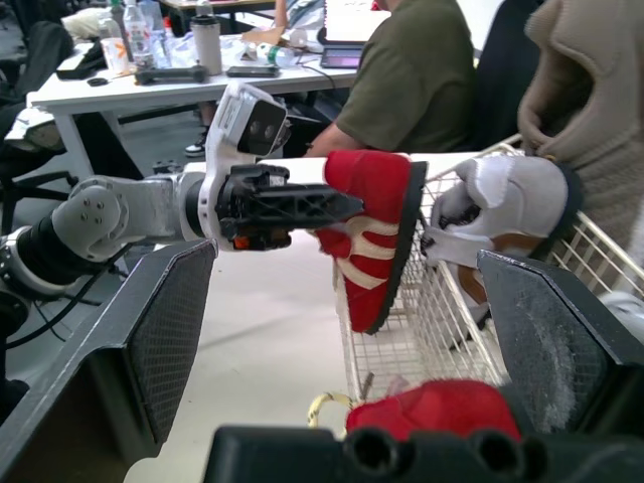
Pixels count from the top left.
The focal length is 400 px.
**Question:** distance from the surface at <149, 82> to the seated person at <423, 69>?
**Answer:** Roughly 732 millimetres in a straight line.

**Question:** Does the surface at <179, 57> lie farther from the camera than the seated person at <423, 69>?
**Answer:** yes

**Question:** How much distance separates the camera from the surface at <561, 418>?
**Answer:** Around 68 millimetres.

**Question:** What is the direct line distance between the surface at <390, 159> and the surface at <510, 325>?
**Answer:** About 182 millimetres.

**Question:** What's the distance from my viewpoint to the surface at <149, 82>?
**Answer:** I'd estimate 1062 millimetres.

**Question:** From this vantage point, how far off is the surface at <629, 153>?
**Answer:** Its depth is about 222 millimetres.

